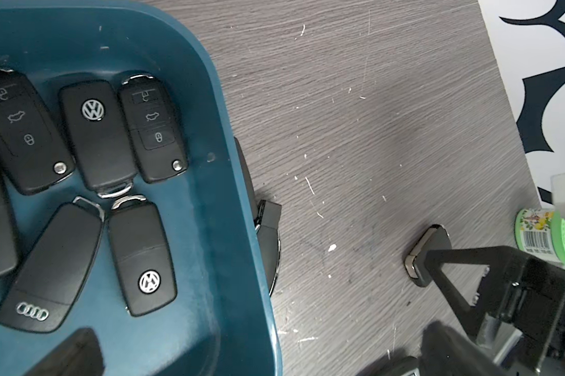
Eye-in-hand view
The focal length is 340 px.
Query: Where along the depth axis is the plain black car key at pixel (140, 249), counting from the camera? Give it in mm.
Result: 214 millimeters
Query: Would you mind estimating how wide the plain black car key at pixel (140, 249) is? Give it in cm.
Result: 3.3 centimeters
